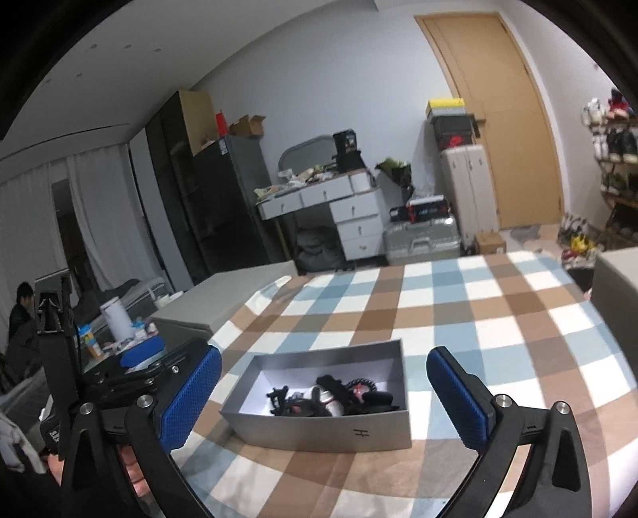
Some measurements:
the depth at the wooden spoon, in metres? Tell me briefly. The camera can't see the wooden spoon from here.
